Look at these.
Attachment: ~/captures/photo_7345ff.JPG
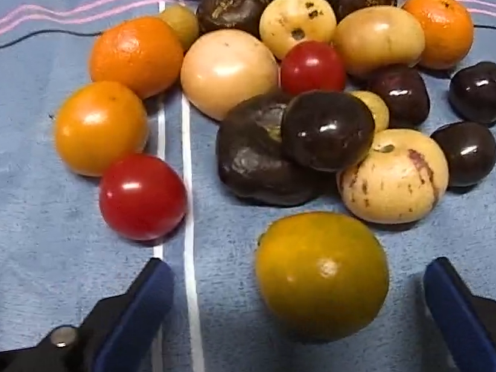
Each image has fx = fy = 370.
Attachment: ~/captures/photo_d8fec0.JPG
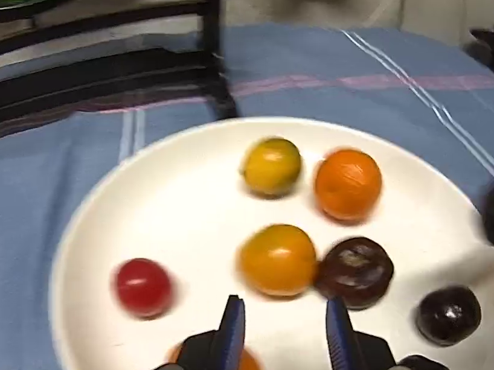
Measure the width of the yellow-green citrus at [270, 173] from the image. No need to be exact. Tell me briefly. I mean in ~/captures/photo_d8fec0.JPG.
Close to 38 mm.
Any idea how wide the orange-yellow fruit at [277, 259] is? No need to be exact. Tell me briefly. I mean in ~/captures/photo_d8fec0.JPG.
Best guess: 41 mm.
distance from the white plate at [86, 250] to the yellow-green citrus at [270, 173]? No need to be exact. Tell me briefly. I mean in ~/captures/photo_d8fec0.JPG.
Just about 123 mm.
